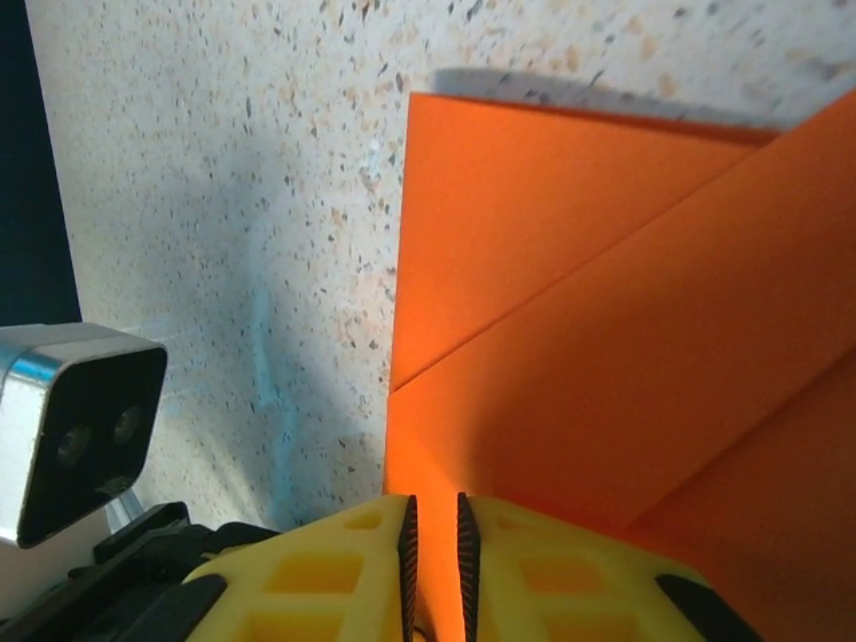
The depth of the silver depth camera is 4.5 in.
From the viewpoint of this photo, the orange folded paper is 2.9 in away.
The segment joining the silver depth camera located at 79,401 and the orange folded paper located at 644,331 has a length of 4.5 in.
